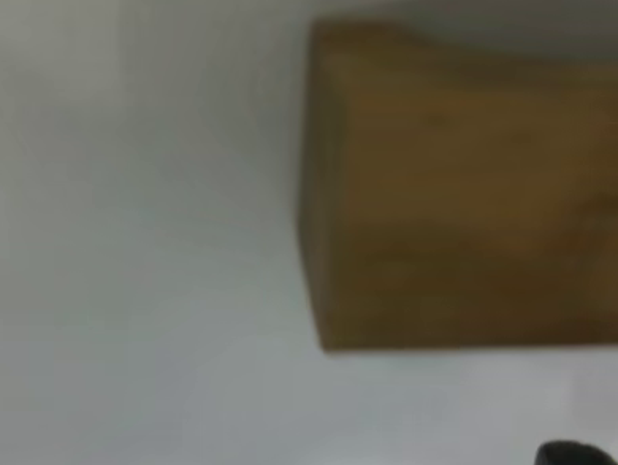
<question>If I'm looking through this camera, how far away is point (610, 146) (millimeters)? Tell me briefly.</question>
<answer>Point (610, 146) has a depth from the camera of 105 mm.</answer>
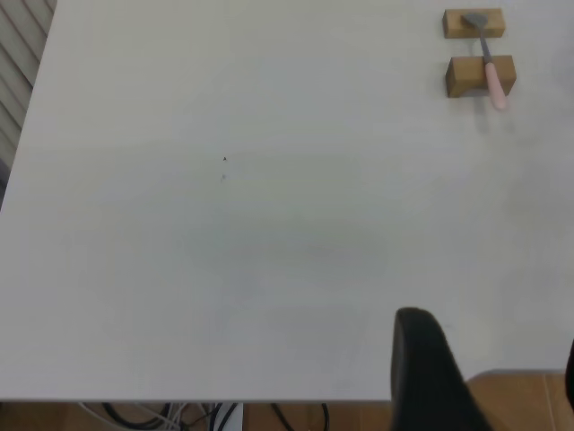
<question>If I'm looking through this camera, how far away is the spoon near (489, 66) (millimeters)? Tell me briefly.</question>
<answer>The spoon near (489, 66) has a depth from the camera of 547 mm.</answer>
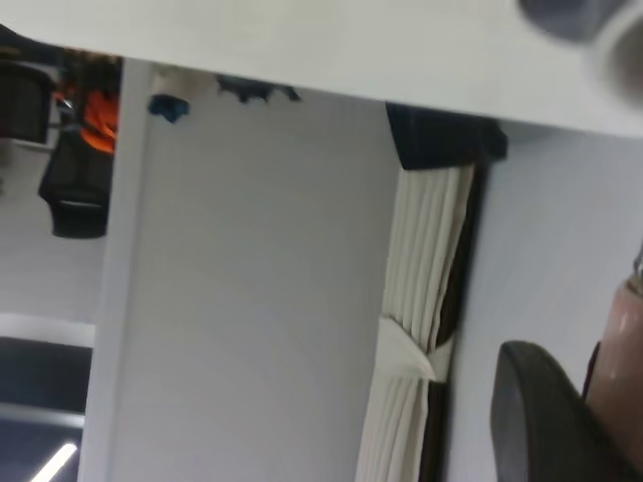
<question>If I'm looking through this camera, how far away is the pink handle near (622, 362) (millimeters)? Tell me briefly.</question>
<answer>The pink handle near (622, 362) has a depth from the camera of 114 mm.</answer>
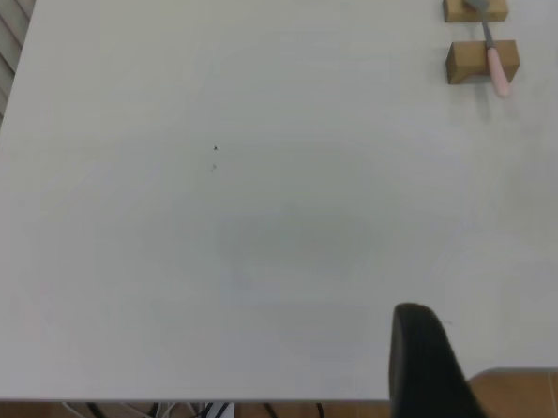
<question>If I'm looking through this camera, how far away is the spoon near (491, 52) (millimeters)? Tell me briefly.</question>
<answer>The spoon near (491, 52) has a depth from the camera of 546 mm.</answer>
